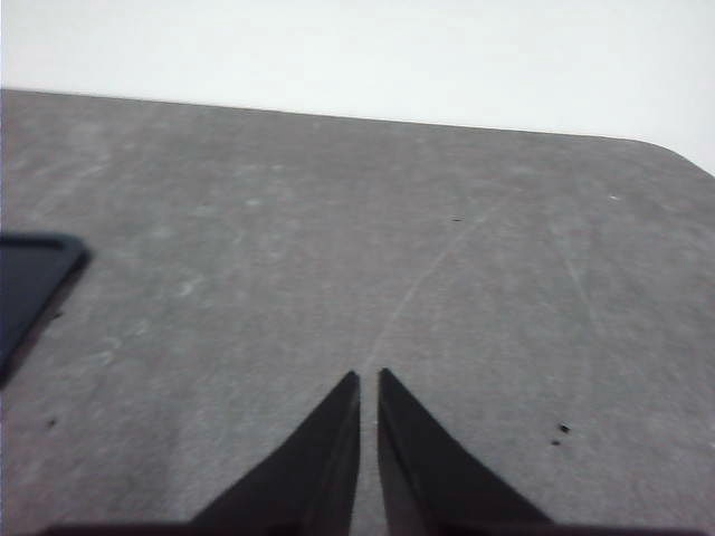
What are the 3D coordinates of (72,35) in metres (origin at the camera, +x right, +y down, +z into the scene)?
(-0.375, -0.295, 0.643)

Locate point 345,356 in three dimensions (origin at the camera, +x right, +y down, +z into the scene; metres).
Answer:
(-0.013, 0.055, 0.306)

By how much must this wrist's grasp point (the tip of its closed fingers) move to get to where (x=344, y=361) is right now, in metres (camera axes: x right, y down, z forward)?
(-0.014, 0.028, 0.180)

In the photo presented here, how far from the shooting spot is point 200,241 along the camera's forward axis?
0.395m

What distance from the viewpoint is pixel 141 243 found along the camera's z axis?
1.260ft

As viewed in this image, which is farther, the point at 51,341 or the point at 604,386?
the point at 604,386

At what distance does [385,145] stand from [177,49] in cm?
30.2

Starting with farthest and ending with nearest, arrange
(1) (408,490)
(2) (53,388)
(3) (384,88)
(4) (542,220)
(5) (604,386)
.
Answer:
(3) (384,88) → (4) (542,220) → (5) (604,386) → (2) (53,388) → (1) (408,490)

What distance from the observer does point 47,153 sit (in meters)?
0.500

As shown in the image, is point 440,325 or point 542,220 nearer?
point 440,325

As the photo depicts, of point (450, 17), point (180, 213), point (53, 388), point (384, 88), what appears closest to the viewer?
point (53, 388)

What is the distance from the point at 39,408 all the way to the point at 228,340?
0.326 ft

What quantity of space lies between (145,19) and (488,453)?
0.655m

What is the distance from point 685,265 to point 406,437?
462mm

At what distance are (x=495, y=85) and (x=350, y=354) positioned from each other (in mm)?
525

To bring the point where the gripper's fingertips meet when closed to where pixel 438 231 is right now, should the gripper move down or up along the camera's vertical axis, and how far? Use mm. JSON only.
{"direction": "up", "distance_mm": 61}

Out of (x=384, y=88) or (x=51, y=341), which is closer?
(x=51, y=341)

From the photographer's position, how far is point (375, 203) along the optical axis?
1.611ft

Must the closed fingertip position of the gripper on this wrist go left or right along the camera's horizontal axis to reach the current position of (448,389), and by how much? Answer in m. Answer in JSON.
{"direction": "right", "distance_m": 0.047}

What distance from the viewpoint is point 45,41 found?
645mm

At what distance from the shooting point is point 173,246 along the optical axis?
0.386m

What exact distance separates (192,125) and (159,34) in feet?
0.468

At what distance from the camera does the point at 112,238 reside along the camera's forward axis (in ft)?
1.265

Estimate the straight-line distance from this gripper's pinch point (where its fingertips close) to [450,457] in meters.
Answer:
0.043

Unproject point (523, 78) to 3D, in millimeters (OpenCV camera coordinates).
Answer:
(214, -256, 690)

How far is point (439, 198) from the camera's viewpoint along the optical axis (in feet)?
1.701

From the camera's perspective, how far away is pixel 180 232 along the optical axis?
0.403 meters
